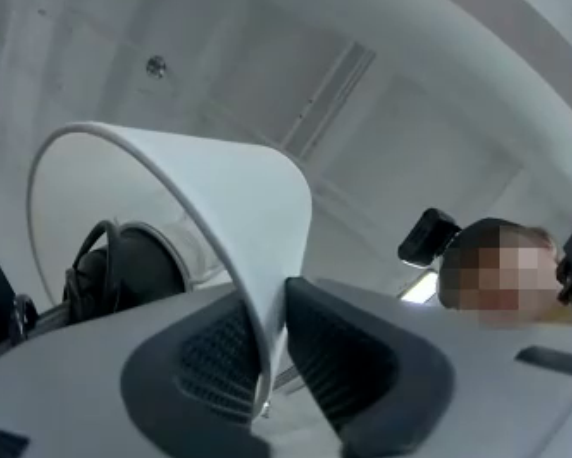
How far into the scene is the spot at pixel 393,188, counting from the camera? I need it in feet.
About 7.3 feet from the camera.
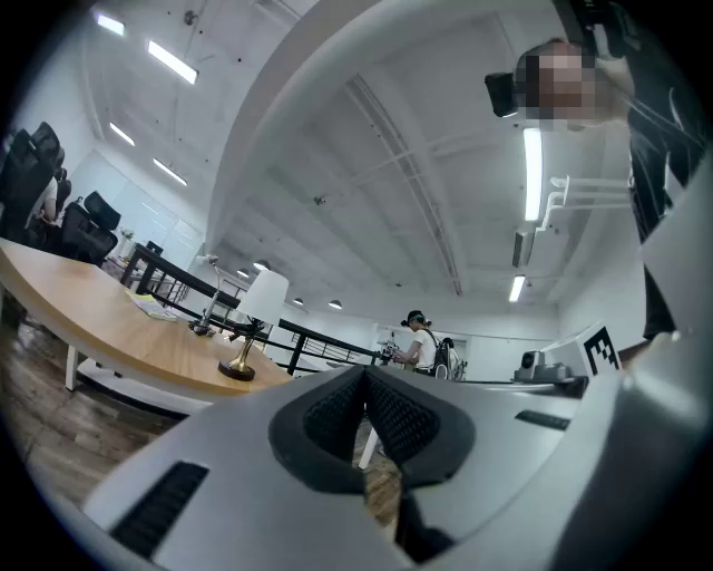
How far into the scene is the lamp at 254,327, counting from the camera? I need it in feet.
About 1.8 feet from the camera.
